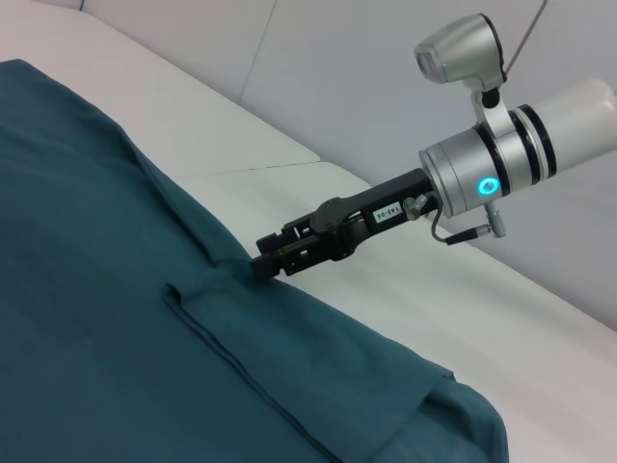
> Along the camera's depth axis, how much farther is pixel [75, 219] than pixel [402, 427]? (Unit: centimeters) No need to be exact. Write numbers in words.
Seven centimetres.
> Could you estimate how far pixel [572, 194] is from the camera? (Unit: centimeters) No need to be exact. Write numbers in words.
Eighty-one centimetres.
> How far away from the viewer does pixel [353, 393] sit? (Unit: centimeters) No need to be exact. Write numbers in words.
Forty-two centimetres.
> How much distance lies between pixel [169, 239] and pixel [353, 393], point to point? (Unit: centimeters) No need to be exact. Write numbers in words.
Twenty-one centimetres.
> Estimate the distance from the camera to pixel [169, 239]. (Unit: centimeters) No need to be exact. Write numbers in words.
Fifty-one centimetres.
